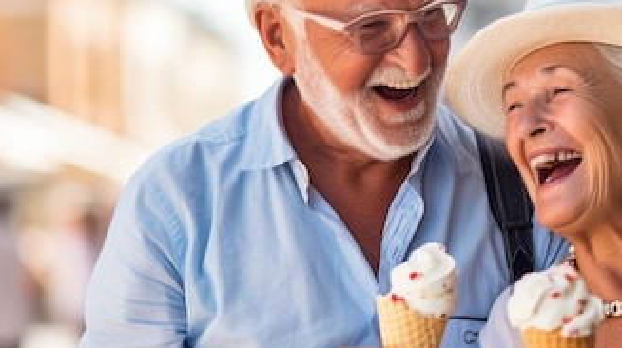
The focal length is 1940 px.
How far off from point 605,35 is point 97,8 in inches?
2537

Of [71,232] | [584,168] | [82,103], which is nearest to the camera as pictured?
[584,168]

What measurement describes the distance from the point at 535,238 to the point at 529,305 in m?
0.81

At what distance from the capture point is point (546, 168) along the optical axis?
3.33 m

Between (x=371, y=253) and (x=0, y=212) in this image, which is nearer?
(x=371, y=253)

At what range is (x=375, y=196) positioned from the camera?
12.2 ft

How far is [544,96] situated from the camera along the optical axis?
3.38m

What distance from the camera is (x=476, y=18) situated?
3101cm

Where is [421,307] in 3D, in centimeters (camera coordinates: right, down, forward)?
(17, 21, 303)

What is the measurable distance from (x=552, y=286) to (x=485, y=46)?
74cm

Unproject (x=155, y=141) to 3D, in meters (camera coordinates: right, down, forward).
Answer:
(-6.02, -1.25, 74.97)

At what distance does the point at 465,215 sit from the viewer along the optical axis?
3.70 metres

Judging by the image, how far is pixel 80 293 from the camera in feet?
71.8

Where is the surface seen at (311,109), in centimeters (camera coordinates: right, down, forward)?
(0, -12, 374)

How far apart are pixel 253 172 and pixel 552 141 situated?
64 cm

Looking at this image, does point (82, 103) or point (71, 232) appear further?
point (82, 103)

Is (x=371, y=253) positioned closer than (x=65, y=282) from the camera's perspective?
Yes

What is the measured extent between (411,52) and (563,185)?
395mm

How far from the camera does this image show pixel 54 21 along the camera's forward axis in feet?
201

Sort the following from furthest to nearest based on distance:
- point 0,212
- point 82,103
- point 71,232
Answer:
point 82,103 → point 71,232 → point 0,212

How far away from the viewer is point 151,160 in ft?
12.0

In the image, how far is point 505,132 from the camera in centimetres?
369

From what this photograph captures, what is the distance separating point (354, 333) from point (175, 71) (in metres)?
75.9
